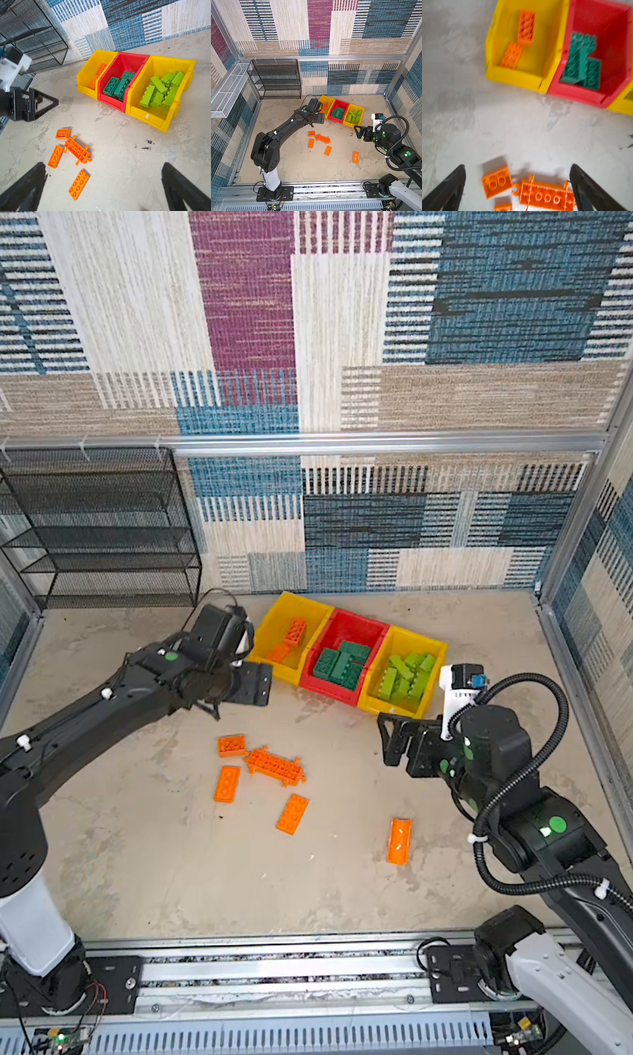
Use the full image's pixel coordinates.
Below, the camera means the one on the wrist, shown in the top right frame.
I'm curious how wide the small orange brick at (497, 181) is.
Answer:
Approximately 0.048 m.
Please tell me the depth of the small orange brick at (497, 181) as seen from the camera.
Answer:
Approximately 0.204 m.
